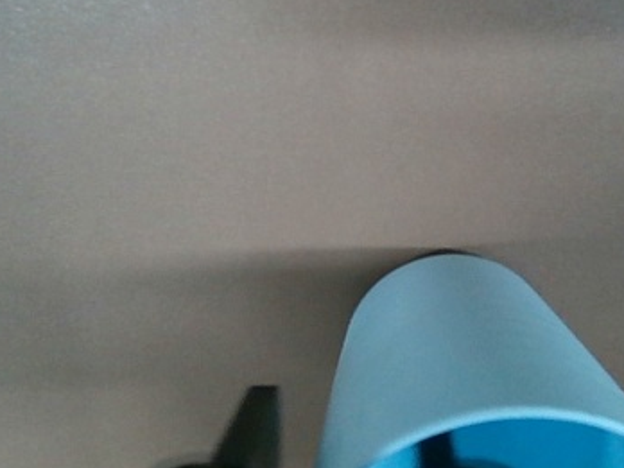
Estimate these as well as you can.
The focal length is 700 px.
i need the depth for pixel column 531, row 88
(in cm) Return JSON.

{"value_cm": 17.1}

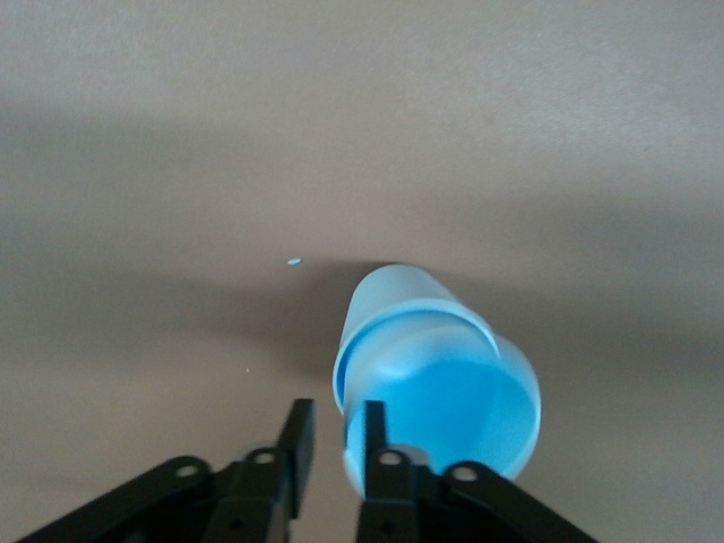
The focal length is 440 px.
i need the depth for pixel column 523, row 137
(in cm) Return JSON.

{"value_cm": 24.0}

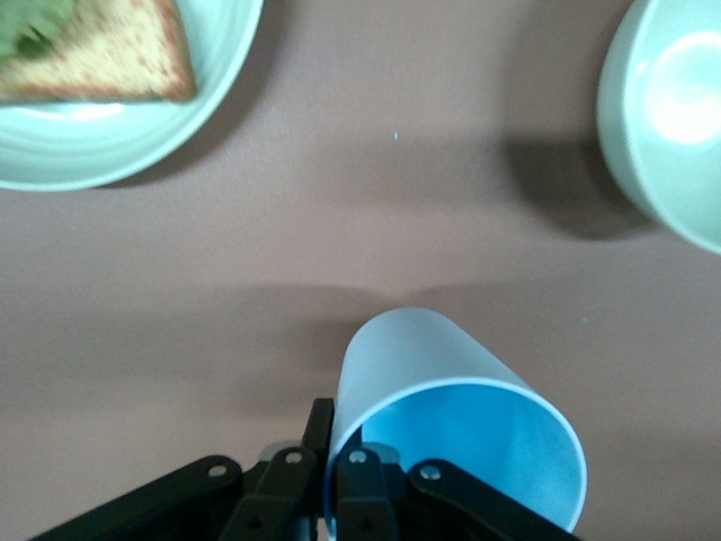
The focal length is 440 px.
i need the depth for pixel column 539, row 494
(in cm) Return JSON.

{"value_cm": 14.0}

